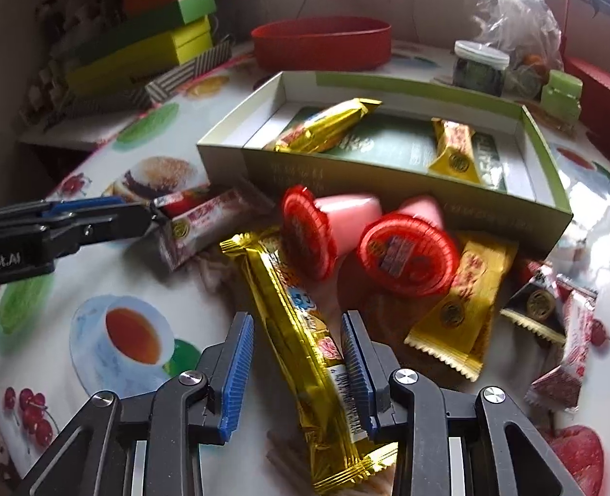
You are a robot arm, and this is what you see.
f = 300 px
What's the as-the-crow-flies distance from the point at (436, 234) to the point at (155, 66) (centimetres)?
roughly 49.8 cm

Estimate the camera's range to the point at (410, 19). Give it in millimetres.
roughly 437 mm

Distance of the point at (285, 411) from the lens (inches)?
roughly 4.6 in

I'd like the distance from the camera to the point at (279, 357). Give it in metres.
roughly 0.117 m

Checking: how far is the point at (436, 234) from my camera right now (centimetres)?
roughly 11.4 cm

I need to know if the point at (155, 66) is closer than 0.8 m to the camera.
yes

